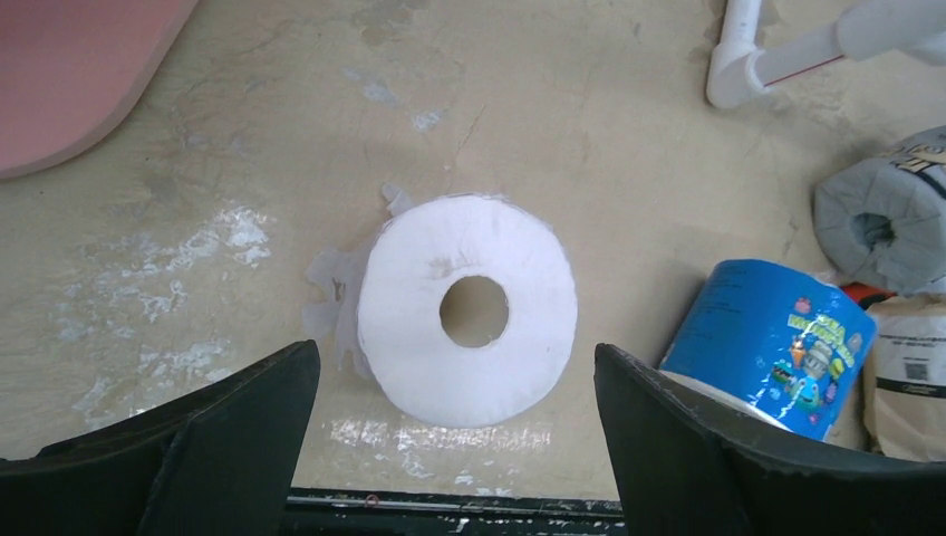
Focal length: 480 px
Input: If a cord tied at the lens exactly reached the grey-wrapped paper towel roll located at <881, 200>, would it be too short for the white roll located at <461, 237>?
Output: no
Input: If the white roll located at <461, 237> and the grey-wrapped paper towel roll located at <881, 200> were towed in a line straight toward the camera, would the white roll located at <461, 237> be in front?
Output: yes
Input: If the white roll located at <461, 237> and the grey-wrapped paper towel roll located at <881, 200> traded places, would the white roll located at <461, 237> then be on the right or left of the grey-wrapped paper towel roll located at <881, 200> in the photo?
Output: right
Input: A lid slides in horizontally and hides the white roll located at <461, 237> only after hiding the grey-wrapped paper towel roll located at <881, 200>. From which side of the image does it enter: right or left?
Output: right
